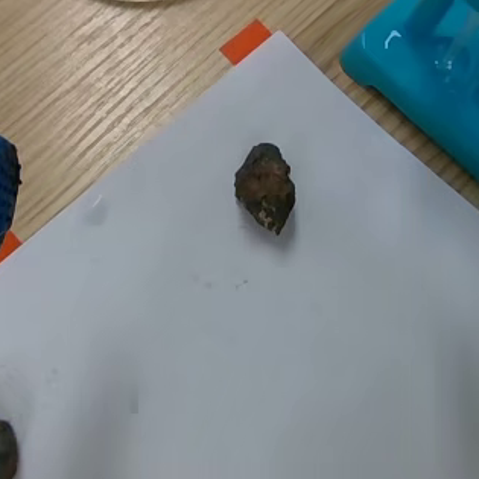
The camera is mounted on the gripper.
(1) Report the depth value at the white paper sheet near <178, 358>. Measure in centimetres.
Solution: 18.5 centimetres
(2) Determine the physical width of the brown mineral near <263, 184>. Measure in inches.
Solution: 0.8 inches
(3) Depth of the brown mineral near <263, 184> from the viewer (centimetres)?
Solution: 18.1 centimetres
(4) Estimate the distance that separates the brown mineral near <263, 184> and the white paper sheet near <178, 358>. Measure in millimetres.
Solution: 60 millimetres
